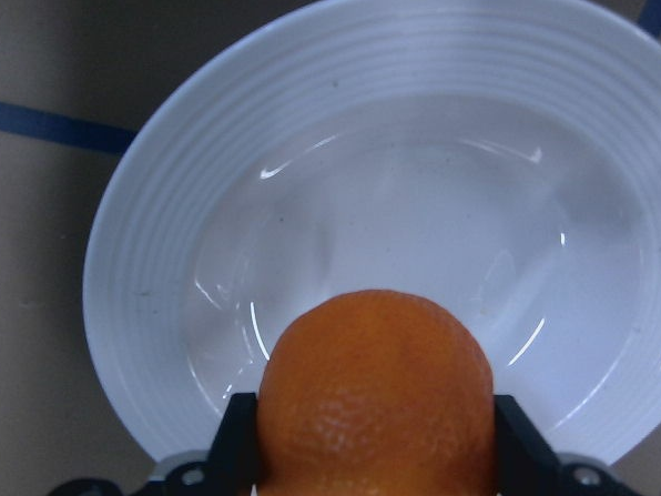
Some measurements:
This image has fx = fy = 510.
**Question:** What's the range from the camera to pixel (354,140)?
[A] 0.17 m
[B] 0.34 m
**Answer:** A

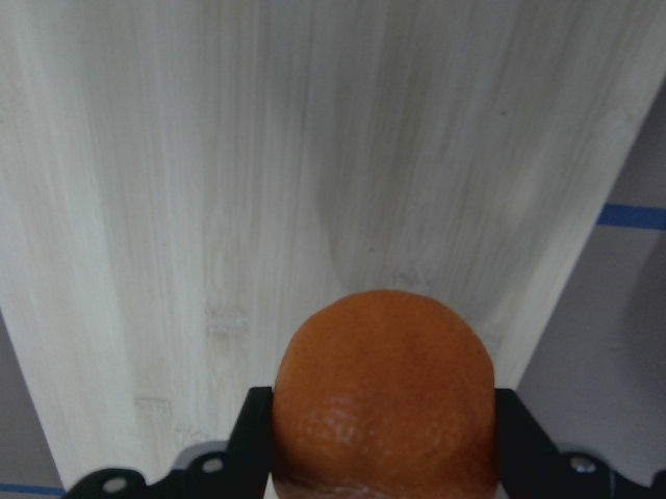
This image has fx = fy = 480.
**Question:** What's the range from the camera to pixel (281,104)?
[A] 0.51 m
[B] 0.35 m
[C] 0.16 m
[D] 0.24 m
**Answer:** C

